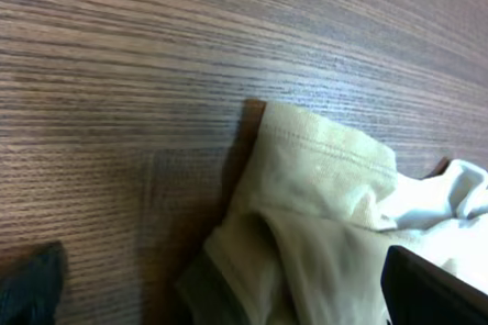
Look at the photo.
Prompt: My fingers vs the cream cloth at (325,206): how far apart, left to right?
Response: 4.0 centimeters to the right, more or less.

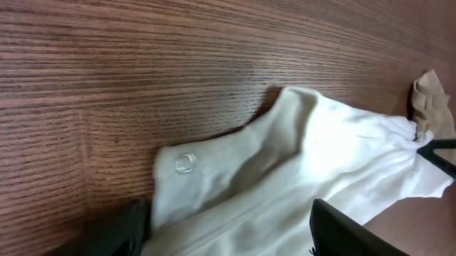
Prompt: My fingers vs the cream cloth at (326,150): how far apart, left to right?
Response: 7.0 centimeters to the right, more or less.

